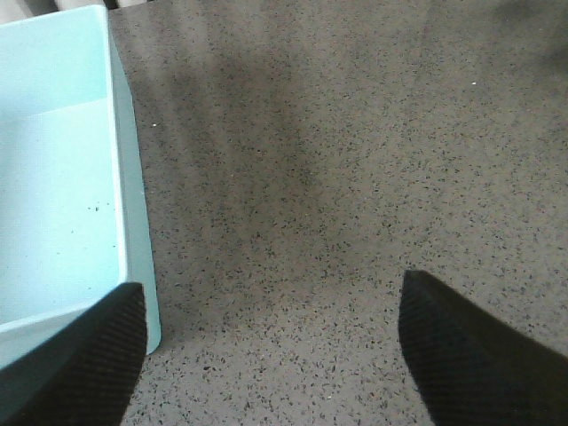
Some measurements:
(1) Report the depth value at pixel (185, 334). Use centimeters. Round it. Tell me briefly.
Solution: Depth: 32 cm.
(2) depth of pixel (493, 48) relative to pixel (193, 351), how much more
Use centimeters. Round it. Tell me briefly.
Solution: About 20 cm.
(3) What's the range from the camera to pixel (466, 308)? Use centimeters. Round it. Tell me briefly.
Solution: Close to 9 cm.
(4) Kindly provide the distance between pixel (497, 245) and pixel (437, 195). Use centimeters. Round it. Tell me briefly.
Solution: Roughly 6 cm in a straight line.
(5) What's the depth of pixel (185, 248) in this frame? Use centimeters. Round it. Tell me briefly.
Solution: That's 36 cm.
